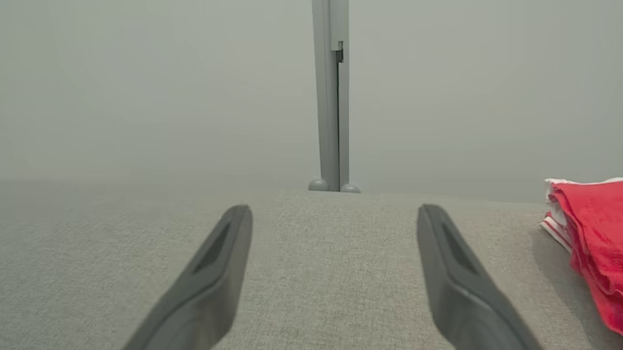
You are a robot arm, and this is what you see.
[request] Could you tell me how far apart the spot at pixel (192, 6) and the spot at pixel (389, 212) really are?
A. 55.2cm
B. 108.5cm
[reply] A
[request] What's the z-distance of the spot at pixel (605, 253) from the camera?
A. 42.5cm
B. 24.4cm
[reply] B
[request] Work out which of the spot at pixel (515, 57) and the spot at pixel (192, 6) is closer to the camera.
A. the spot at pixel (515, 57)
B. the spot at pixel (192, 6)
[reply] A
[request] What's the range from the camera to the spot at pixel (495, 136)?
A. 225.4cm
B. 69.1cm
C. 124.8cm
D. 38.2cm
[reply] B
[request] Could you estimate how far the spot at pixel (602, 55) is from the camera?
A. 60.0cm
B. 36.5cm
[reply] A
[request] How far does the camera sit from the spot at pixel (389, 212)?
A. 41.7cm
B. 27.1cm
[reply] A
